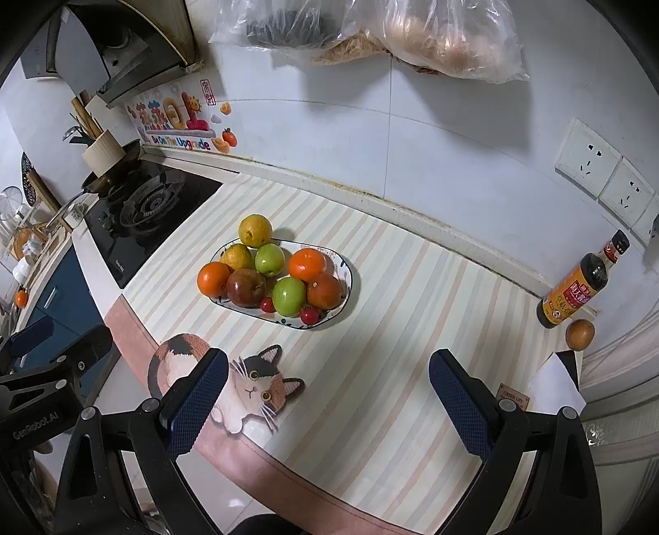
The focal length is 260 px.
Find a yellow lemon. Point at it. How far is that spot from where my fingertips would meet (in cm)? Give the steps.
Where the fingertips would meet: pixel (329, 349), depth ≈ 12.9 cm
Yellow lemon: pixel (255, 230), depth ≈ 42.6 cm
Forward = object depth − fingertip depth = 42.6 − 12.9 = 29.7 cm
Right of the fingertips ≈ -12.6 cm
Down from the fingertips ≈ -12.2 cm
Straight-line distance = √(forward² + right² + down²) = √(29.7² + (-12.6)² + (-12.2)²) = 34.5 cm
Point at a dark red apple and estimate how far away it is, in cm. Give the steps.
Pixel: (245, 288)
Edge pixels: (245, 268), (245, 307)
Span in pixels = 307 − 268 = 39 px
Actual span ≈ 6.2 cm
Distance from the camera = focal length × actual span / span in pixels = 260 × 6.2 / 39 = 41.3 cm
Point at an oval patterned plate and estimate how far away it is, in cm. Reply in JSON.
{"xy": [349, 274], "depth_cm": 42.5}
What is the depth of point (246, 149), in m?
0.594
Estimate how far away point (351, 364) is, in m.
0.374
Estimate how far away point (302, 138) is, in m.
0.472
